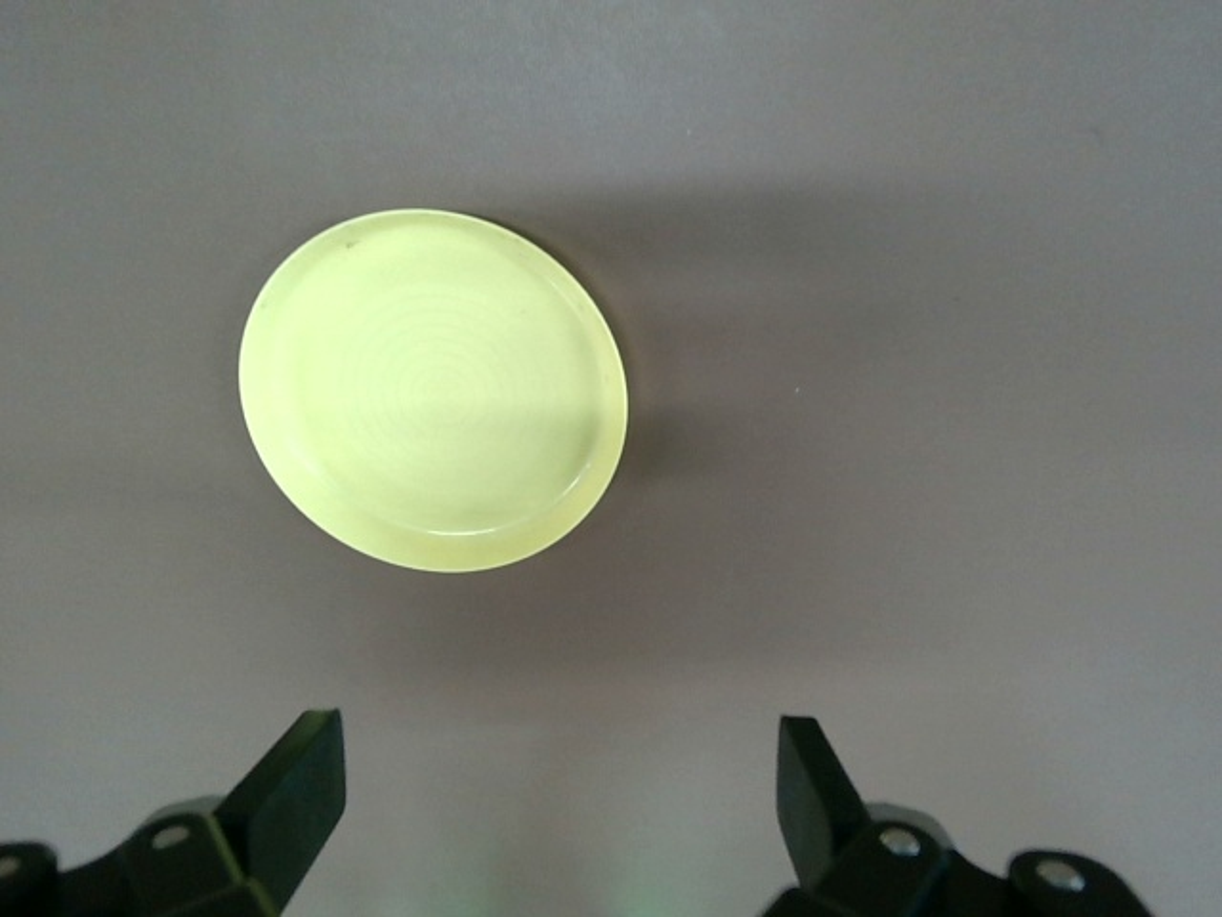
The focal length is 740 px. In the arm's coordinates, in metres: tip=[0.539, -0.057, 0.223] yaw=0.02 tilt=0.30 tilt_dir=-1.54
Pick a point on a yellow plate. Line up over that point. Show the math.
Yellow plate: at (430, 373)
Spot straight below the gripper: (586, 400)
Offset right in the image: about -0.077 m
Offset up in the image: about 0.014 m
Image right, in the arm's axes = (cos(yaw), sin(yaw)) = (cos(0.02), sin(0.02)) = (1.000, 0.020)
Image up, in the arm's axes = (-sin(yaw), cos(yaw)) = (-0.020, 1.000)
Move = offset right * image right + offset up * image up = -0.077 * (1.000, 0.020) + 0.014 * (-0.020, 1.000) = (-0.077, 0.012) m
New position = tip + move = (0.539, -0.057) + (-0.077, 0.012) = (0.462, -0.045) m
Length of the move = sqrt((-0.077)^2 + 0.012^2) = 0.078 m
Lined up before the move (within 0.02 m)? 0.078 >= 0.02, so no
